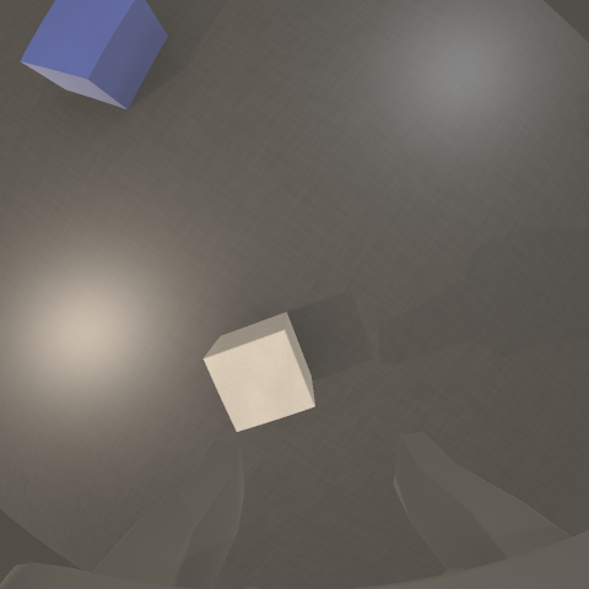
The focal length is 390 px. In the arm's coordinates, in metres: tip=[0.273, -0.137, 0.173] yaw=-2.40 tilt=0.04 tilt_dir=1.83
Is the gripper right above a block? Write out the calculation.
Block: at (260, 373)
Going straight down, the gripper lands at: (309, 379)
Error right in the image ≈ -0.023 m
Error up in the image ≈ 0.019 m
Image right, in the arm's axes = (cos(yaw), sin(yaw)) = (cos(-2.40), sin(-2.40)) = (-0.737, -0.675)
Image up, in the arm's axes = (-sin(yaw), cos(yaw)) = (0.675, -0.737)
Move = error right × image right + error up × image up = -0.023 × (-0.737, -0.675) + 0.019 × (0.675, -0.737) = (0.030, 0.002) m
Target = tip + move = (0.273, -0.137) + (0.030, 0.002) = (0.303, -0.135) m
Distance to move = √(0.030² + 0.002²) = 0.030 m
Lined up (within 0.02 m)? 0.030 ≥ 0.02, so no
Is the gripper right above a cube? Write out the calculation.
Cube: at (97, 47)
Going straight down, the gripper lands at: (309, 379)
Error right in the image ≈ -0.099 m
Error up in the image ≈ 0.175 m
Image right, in the arm's axes = (cos(yaw), sin(yaw)) = (cos(-2.40), sin(-2.40)) = (-0.737, -0.675)
Image up, in the arm's axes = (-sin(yaw), cos(yaw)) = (0.675, -0.737)
Move = error right × image right + error up × image up = -0.099 × (-0.737, -0.675) + 0.175 × (0.675, -0.737) = (0.191, -0.062) m
Target = tip + move = (0.273, -0.137) + (0.191, -0.062) = (0.464, -0.199) m
Distance to move = √(0.191² + (-0.062)²) = 0.201 m
Lined up (within 0.02 m)? 0.201 ≥ 0.02, so no
